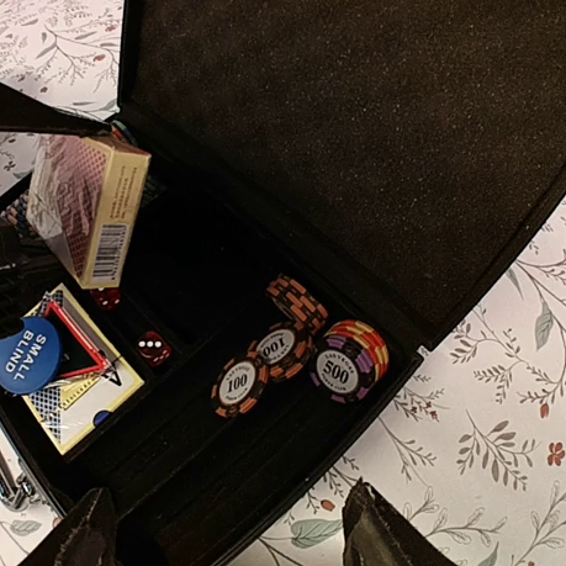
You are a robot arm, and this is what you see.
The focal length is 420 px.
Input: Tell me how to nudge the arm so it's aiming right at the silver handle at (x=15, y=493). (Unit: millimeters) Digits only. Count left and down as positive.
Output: 133, 122
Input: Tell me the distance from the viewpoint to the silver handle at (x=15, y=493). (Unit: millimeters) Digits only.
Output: 222
